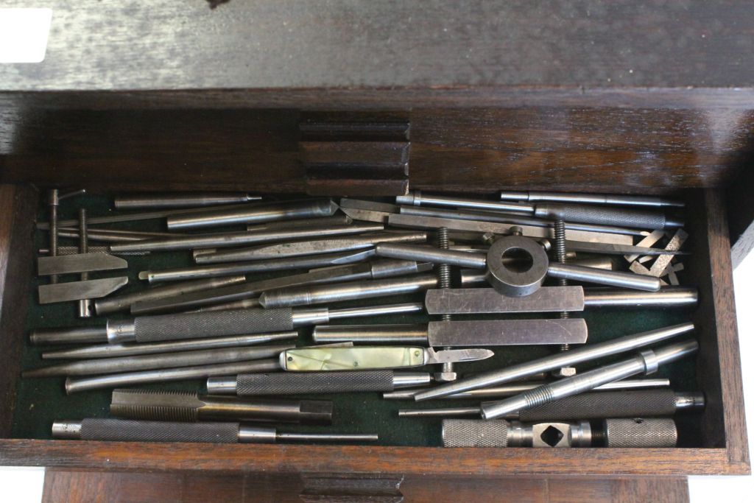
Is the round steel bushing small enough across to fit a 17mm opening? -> No
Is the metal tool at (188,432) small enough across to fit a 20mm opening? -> Yes
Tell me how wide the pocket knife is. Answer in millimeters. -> 11mm
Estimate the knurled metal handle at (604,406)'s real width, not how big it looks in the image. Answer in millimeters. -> 11mm
